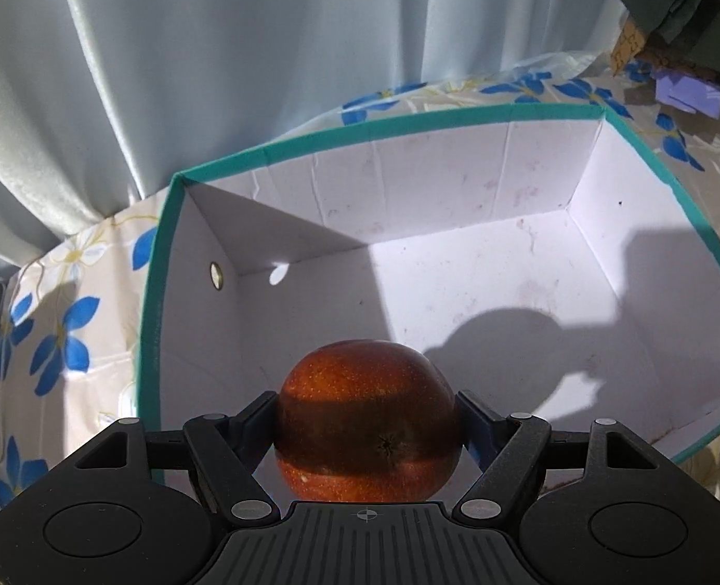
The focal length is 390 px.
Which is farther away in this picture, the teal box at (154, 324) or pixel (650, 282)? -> Pixel (650, 282).
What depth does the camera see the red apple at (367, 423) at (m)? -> 0.11 metres.
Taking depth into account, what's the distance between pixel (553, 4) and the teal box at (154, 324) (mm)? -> 552 millimetres.
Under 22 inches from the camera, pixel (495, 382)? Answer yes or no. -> Yes.
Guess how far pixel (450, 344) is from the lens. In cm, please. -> 25 centimetres.
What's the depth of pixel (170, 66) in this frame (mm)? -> 271 millimetres.
